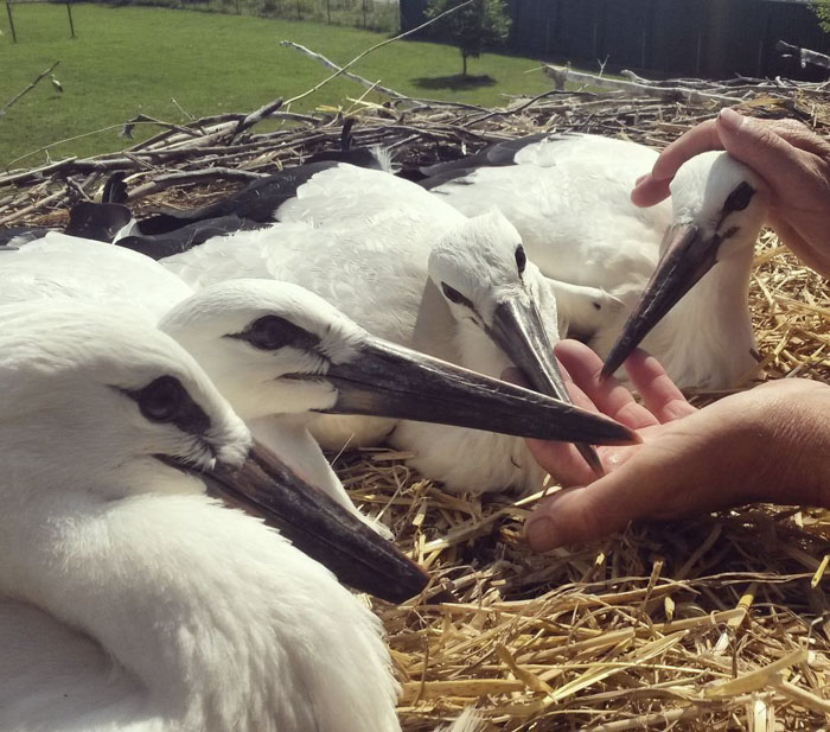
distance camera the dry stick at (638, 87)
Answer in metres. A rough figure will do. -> 3.2
